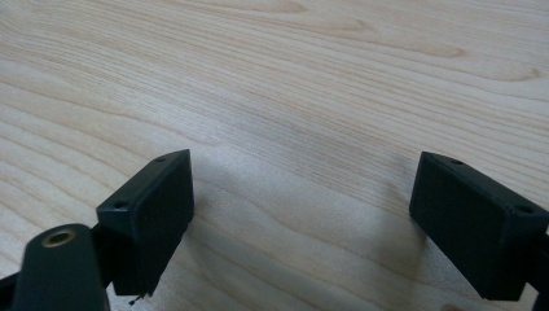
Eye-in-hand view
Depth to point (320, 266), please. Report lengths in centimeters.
9.3 centimeters
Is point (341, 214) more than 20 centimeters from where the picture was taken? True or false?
false
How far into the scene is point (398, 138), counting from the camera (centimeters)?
11.5 centimeters
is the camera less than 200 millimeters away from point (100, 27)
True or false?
true
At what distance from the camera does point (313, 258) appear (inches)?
3.7 inches
